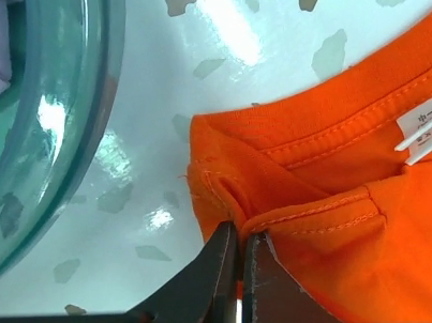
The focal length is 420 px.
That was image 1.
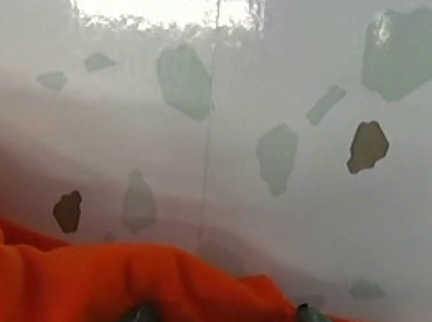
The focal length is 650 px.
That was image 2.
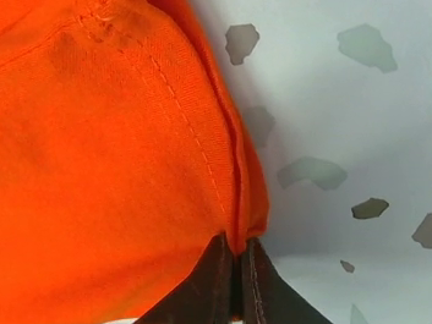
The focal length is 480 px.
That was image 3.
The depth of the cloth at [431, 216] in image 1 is 0.164 meters.
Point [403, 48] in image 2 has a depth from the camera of 0.145 meters.
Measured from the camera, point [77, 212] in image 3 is 0.161 meters away.
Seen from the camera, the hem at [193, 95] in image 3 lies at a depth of 0.132 meters.
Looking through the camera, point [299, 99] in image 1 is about 0.164 meters away.
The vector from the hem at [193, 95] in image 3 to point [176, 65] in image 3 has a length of 0.009 meters.
